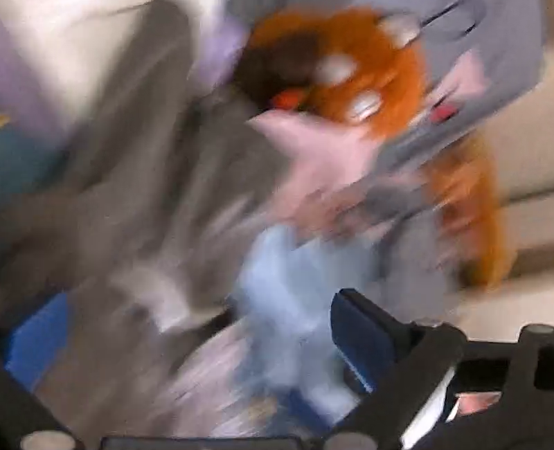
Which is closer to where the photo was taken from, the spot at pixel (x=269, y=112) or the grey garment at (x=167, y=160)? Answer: Going with the grey garment at (x=167, y=160).
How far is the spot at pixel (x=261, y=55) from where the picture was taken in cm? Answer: About 48.3 cm from the camera.
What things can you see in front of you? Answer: A blurry pile of grey-brown, light blue, pink and grey fabric, an orange plush-looking item, and parts of a black gripper with blue pads.
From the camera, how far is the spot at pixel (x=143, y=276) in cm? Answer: I'd say 26.2 cm.
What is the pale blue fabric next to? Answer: The dark grey-brown fabric
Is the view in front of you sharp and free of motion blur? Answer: No, it's very blurry.
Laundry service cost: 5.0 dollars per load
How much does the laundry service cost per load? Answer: 5.0 dollars
